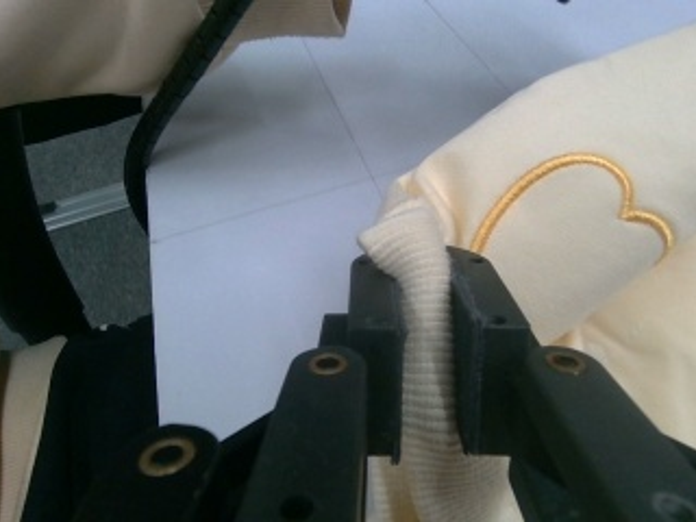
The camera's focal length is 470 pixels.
**Question:** Distance, the spot at pixel (677, 164) to the spot at pixel (418, 316) (centimeters)?
**Answer:** 12cm

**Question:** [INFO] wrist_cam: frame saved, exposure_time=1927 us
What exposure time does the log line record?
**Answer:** The log line records an exposure time of 1927 us.

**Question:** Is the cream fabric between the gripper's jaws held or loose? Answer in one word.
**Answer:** Held

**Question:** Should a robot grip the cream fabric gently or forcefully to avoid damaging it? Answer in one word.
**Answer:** Gently

**Question:** Who's farther from the camera here, the spot at (242, 70) or the spot at pixel (418, 316)?
**Answer:** the spot at (242, 70)

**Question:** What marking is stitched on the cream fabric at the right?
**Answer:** It has a curved golden-yellow embroidered outline, like part of a heart.

**Question:** Checking: how far is the spot at pixel (677, 164) from my camera right now (centimeters)?
**Answer:** 15cm

